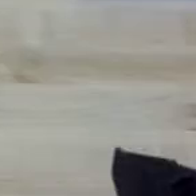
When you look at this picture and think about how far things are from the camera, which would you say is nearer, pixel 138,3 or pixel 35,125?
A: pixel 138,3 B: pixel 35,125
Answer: B
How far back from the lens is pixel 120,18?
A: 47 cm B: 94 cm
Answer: A
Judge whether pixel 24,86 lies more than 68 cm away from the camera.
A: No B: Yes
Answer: A
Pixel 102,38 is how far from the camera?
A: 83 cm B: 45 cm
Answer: B
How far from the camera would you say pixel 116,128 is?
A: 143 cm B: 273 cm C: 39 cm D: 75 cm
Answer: C
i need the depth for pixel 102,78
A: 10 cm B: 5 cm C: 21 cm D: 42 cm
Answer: D
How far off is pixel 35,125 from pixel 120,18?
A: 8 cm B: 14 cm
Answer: B
